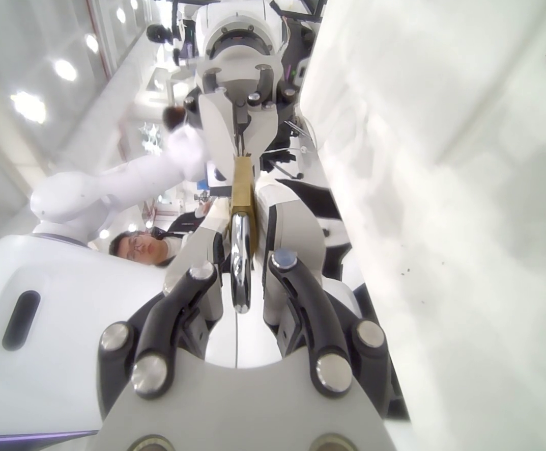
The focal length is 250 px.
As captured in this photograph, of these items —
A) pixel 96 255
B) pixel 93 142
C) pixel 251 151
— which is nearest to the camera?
pixel 251 151

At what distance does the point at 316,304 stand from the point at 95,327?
1.095ft

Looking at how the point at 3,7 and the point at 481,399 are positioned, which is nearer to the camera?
the point at 481,399

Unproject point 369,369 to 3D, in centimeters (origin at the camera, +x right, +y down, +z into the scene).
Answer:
(2.6, 3.9, 7.0)

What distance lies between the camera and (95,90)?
3.790m

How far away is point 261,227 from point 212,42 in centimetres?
23.3

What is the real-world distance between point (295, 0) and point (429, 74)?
1.093 meters

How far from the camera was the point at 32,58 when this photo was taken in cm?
264.6

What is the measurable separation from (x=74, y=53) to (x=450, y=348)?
5191 millimetres

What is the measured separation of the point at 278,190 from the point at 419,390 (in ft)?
0.759

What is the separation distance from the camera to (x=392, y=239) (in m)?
0.259

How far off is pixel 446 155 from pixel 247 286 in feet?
0.646

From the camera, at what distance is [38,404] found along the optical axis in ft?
0.784

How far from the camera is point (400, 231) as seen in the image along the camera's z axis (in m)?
0.247

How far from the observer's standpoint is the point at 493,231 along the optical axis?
0.544ft

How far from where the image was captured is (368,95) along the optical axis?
29.2 cm

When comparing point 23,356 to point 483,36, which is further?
point 23,356

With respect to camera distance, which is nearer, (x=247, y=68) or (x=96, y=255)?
(x=247, y=68)

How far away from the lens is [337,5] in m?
0.365

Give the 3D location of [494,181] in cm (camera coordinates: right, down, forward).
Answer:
(14.5, -2.8, 16.4)

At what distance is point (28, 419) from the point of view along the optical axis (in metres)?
0.235

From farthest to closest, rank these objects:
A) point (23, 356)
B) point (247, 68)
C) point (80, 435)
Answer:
1. point (80, 435)
2. point (23, 356)
3. point (247, 68)

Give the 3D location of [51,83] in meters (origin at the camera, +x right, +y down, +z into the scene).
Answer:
(-3.215, -2.056, 3.008)
